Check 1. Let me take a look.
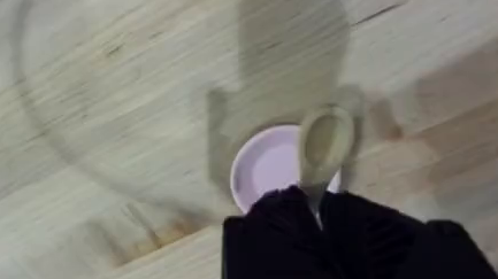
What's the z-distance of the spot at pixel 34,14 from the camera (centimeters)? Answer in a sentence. I'd say 26.7 cm.
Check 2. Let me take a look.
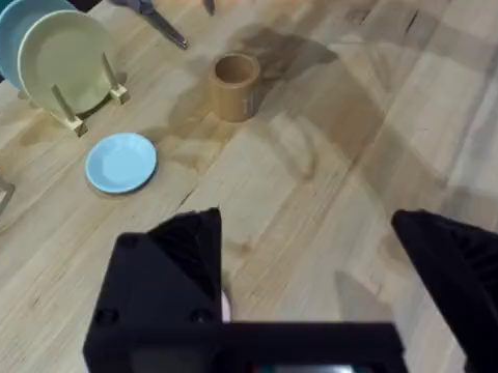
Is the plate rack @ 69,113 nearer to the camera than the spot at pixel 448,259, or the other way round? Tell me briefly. Should be the spot at pixel 448,259.
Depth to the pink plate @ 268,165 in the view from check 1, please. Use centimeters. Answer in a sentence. It's about 30.5 cm away.
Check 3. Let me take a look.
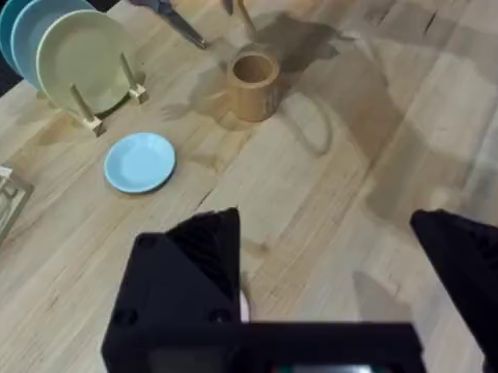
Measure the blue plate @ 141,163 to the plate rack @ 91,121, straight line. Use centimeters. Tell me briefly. About 8.2 cm.
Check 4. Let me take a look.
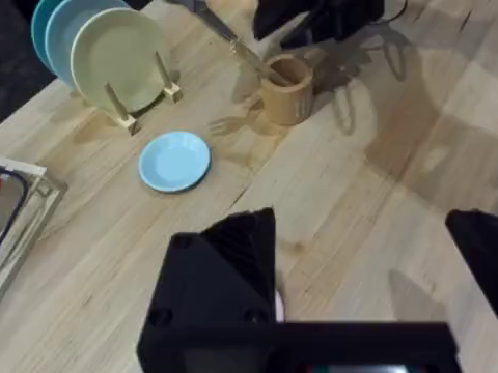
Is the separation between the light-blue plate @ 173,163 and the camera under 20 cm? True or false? false
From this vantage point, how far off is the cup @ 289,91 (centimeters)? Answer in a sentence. The cup @ 289,91 sits about 40.8 cm away.
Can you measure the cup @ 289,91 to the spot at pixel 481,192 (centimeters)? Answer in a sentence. That's roughly 23.1 cm.
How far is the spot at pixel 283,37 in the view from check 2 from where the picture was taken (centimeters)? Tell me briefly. Close to 53.1 cm.
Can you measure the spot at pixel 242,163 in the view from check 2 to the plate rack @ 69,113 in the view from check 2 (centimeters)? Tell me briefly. Looks like 20.7 cm.
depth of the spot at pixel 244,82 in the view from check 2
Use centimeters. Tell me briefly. Around 40.9 cm.
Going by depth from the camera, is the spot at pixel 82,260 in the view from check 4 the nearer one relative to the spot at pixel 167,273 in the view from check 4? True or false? false
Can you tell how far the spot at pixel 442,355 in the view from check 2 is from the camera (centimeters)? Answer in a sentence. It's about 33.5 cm away.
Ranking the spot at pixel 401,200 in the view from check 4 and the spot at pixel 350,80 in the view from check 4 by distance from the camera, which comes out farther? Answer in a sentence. It would be the spot at pixel 350,80 in the view from check 4.
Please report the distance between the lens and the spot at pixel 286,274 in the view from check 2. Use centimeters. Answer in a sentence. The depth is 36.6 cm.
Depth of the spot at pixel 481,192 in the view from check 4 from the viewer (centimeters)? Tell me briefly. 38.2 cm.
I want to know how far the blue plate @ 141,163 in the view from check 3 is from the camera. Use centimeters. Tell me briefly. Somewhere near 42.8 cm.
